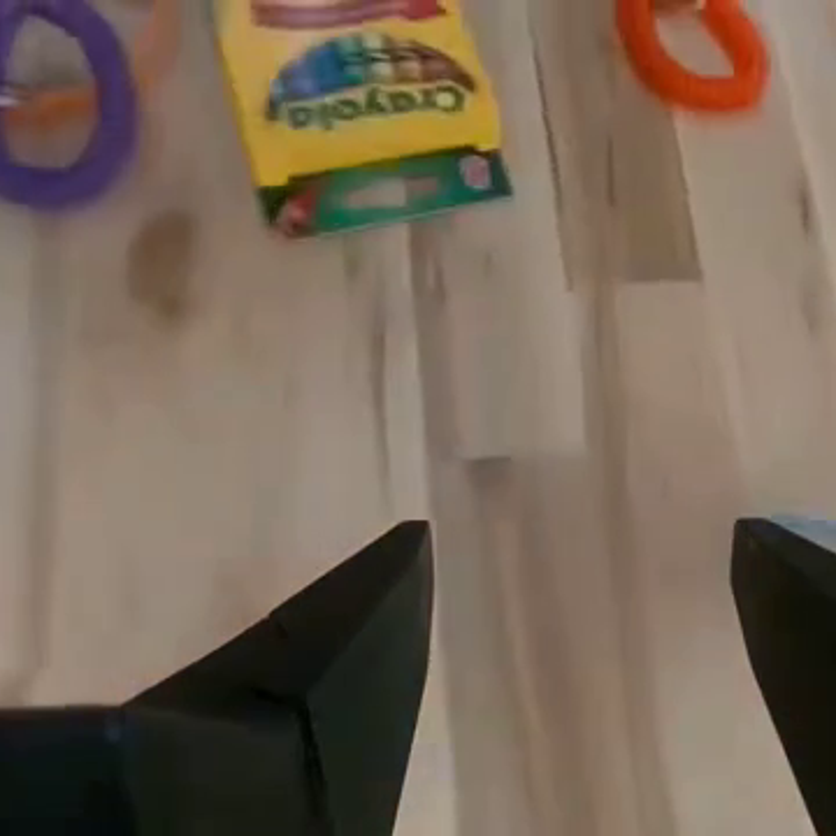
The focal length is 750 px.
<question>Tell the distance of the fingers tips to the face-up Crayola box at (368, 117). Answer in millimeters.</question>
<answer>152</answer>
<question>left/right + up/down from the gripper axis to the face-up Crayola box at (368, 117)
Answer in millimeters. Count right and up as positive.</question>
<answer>[-55, 59]</answer>
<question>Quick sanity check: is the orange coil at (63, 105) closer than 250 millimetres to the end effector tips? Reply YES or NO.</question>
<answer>YES</answer>
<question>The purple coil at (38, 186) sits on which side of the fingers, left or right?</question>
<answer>left</answer>
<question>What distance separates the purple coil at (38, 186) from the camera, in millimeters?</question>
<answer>188</answer>
